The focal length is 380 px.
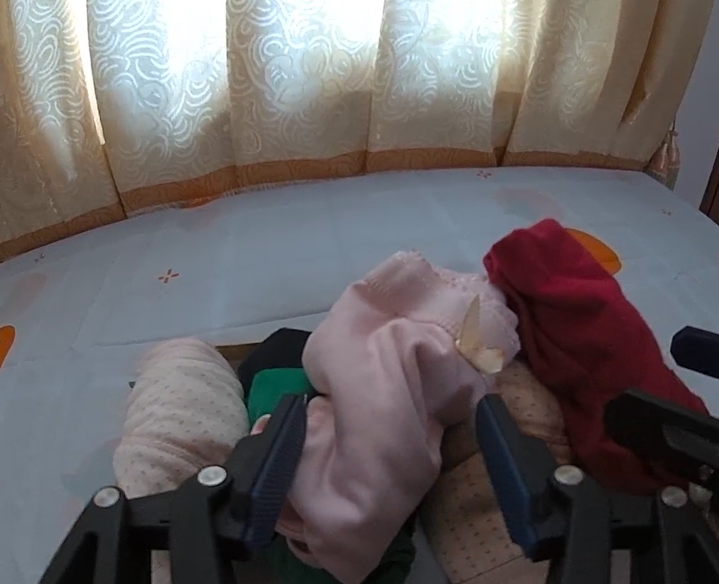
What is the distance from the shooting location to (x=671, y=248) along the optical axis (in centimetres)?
31.9

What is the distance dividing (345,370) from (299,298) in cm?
16.3

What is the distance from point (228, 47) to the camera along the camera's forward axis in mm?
307

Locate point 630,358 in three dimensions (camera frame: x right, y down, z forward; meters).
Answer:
(0.096, 0.023, 0.108)

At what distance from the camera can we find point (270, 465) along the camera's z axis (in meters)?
0.078

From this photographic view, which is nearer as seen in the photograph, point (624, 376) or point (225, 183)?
point (624, 376)

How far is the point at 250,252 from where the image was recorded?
0.332 meters

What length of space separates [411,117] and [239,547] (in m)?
0.437

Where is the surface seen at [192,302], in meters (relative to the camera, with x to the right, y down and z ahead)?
(-0.134, 0.008, 0.282)

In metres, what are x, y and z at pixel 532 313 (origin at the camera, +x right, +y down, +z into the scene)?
(0.069, 0.008, 0.141)

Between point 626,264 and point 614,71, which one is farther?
point 614,71

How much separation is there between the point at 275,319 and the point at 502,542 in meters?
0.205

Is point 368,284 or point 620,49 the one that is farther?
point 620,49

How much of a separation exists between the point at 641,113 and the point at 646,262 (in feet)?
0.988

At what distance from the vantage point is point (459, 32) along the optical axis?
13.20 inches

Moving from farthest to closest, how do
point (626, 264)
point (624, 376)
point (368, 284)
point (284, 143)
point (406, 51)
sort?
point (284, 143), point (406, 51), point (626, 264), point (368, 284), point (624, 376)

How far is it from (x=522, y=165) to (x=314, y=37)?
327mm

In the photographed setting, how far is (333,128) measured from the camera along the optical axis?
0.405 meters

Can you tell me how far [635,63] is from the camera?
0.350 metres

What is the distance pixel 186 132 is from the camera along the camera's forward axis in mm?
364

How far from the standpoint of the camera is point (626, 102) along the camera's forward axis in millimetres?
400

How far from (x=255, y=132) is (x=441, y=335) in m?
0.348

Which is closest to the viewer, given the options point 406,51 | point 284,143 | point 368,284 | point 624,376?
point 624,376
